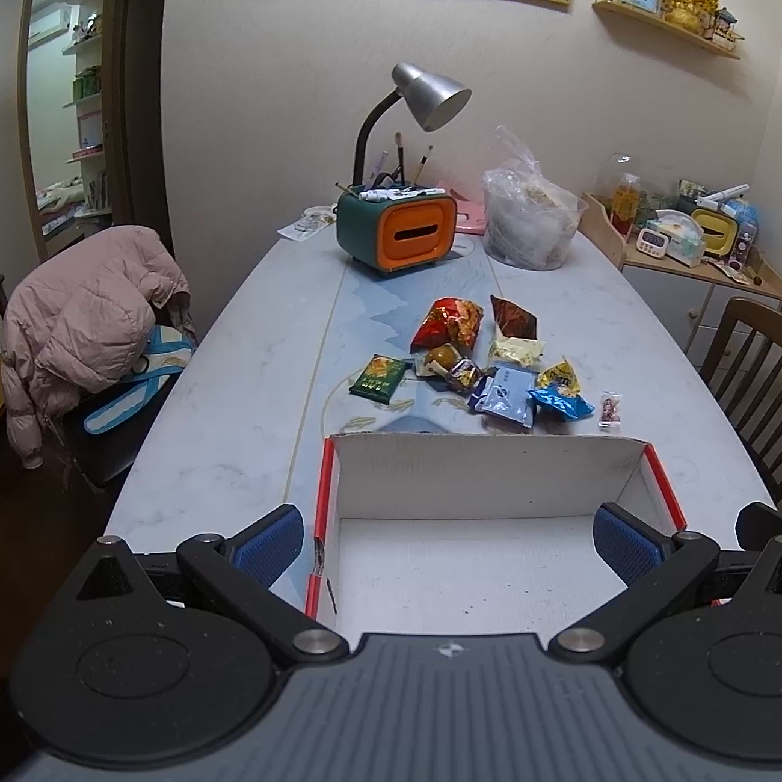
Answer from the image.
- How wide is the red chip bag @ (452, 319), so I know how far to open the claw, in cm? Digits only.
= 8.5
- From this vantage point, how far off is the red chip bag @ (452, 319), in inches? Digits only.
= 23.8
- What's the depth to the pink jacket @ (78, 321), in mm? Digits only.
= 747
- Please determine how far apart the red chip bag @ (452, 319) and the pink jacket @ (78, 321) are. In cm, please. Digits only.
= 85.3
